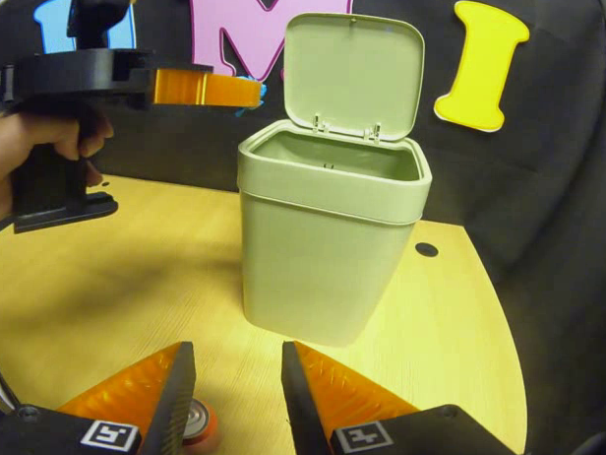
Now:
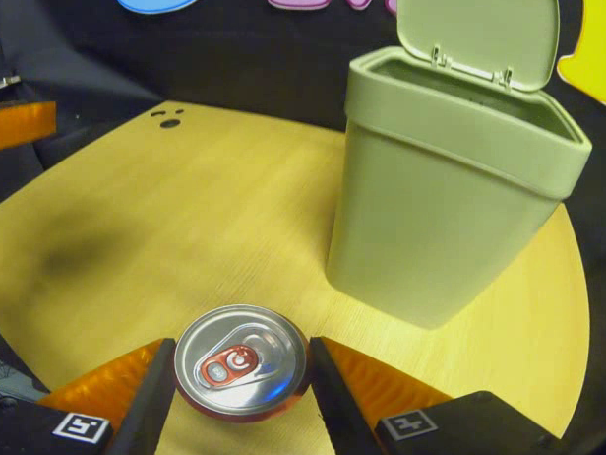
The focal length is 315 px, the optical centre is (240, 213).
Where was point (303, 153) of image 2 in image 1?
[219, 216]
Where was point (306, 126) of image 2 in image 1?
[220, 192]
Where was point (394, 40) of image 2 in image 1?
[283, 113]
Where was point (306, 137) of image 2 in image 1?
[221, 202]
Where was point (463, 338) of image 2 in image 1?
[377, 351]
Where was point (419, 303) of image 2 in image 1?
[325, 326]
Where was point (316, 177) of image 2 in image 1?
[231, 235]
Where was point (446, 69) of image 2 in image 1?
[324, 133]
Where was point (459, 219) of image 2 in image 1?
[335, 254]
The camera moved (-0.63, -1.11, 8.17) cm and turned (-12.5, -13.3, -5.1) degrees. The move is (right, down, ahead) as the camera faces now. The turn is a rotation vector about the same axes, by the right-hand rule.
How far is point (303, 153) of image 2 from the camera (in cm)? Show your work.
Same point in image 1: (219, 216)
Lens distortion: too large to triangulate
Depth ≈ 59.8 cm
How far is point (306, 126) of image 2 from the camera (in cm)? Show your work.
Same point in image 1: (220, 192)
Lens distortion: too large to triangulate
Depth ≈ 69.4 cm
